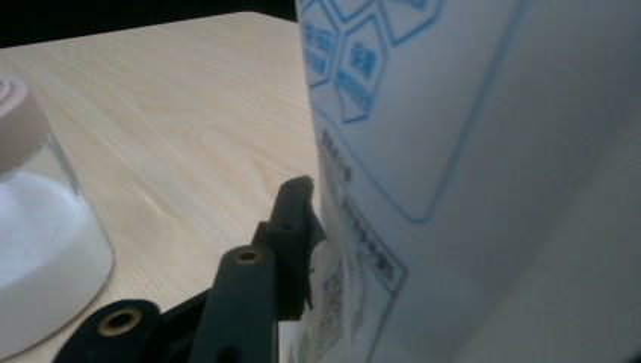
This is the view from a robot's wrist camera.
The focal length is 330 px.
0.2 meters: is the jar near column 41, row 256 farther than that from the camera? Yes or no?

No.

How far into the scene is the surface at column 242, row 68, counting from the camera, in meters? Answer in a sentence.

Looking through the camera, the surface at column 242, row 68 is about 0.397 meters away.

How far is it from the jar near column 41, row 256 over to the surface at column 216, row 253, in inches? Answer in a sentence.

A straight line from the jar near column 41, row 256 to the surface at column 216, row 253 would be 2.9 inches long.

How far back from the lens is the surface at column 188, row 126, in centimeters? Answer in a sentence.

The range from the camera to the surface at column 188, row 126 is 28.6 centimeters.

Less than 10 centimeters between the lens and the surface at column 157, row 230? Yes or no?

No.

